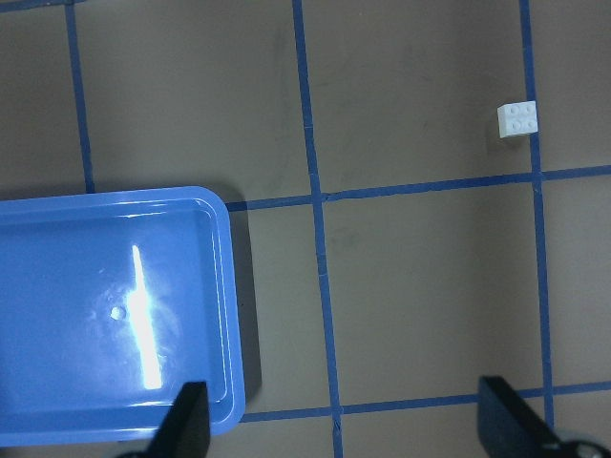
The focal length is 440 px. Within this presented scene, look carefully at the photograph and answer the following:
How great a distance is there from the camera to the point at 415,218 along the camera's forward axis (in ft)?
1.574

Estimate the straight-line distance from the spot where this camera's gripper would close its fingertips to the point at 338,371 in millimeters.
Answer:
350

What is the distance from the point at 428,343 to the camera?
490mm

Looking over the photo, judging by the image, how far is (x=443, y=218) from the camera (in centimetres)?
47.9

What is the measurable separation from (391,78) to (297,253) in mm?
211

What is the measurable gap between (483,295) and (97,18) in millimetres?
510

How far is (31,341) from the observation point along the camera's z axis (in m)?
0.497

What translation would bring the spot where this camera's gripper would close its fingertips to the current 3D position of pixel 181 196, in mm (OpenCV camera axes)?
(-139, -91, 291)

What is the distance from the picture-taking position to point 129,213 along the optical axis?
480mm

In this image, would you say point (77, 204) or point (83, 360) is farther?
point (83, 360)

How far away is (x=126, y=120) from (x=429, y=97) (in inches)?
12.78

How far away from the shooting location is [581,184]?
1.554 feet

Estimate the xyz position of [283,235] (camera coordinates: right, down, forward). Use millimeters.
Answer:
(-27, 7, 484)

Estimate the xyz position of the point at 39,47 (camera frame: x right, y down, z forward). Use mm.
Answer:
(-288, -196, 474)

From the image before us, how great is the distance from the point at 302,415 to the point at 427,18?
451mm

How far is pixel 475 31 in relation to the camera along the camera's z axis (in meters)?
0.464

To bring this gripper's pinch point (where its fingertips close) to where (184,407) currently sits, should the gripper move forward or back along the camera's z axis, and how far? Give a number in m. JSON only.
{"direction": "back", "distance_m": 0.033}

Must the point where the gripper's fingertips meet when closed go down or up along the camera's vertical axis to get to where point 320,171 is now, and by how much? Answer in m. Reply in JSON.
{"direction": "up", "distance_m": 0.120}

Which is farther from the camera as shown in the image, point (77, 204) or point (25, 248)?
point (25, 248)

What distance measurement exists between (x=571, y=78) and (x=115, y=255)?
52.3 cm

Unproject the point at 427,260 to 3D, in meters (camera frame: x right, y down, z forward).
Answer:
(0.130, 0.035, 0.483)

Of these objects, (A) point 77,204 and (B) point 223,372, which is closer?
(A) point 77,204

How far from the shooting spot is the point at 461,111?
1.544 feet

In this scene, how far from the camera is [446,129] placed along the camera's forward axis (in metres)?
0.472

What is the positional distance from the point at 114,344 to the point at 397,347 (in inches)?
12.41
